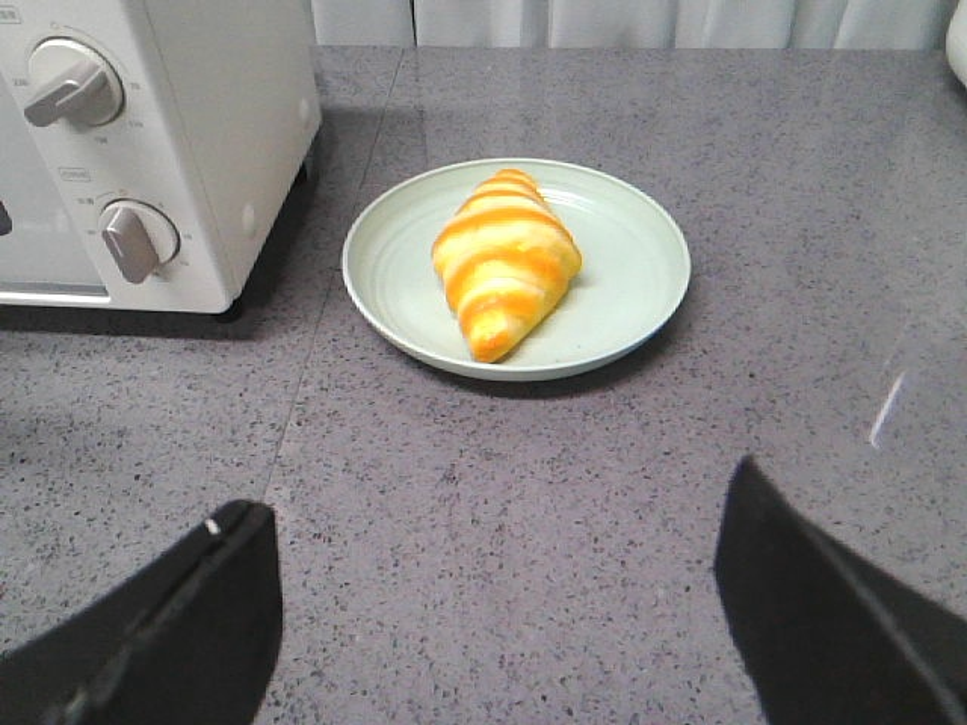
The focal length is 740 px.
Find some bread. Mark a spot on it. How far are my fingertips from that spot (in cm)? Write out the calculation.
Where the fingertips would meet: at (498, 549), depth ≈ 11.7 cm
Bread: at (505, 252), depth ≈ 39.5 cm
Forward = object depth − fingertip depth = 39.5 − 11.7 = 27.8 cm
Right of the fingertips ≈ 1.1 cm
Down from the fingertips ≈ -8.1 cm
Distance = √(forward² + right² + down²) = √(27.8² + 1.1² + (-8.1)²) = 29.0 cm
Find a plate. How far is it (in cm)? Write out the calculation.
Pixel: (629, 286)
Opposite edges: (342, 270), (689, 270)
Size in pixels = 689 − 342 = 347 px
Real size ≈ 19.3 cm
Depth = focal length × real size ÷ size in pixels = 740 × 19.3 ÷ 347 = 41.2 cm
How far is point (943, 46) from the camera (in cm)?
67.9
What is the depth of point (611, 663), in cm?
28.4
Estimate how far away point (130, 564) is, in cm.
31.8
